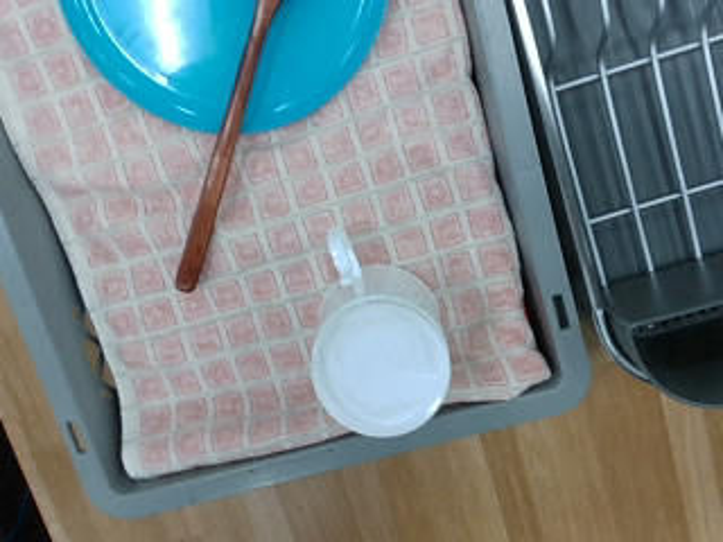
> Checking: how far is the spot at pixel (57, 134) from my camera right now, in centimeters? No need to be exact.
Close to 39 cm.
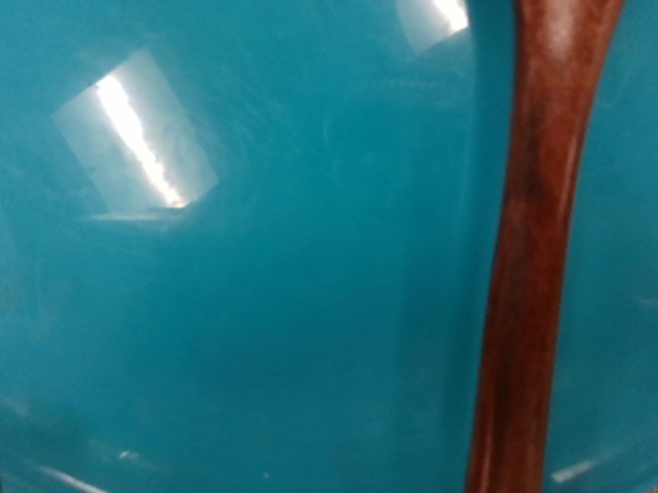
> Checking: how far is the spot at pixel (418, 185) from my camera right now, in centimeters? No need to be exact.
Close to 9 cm.
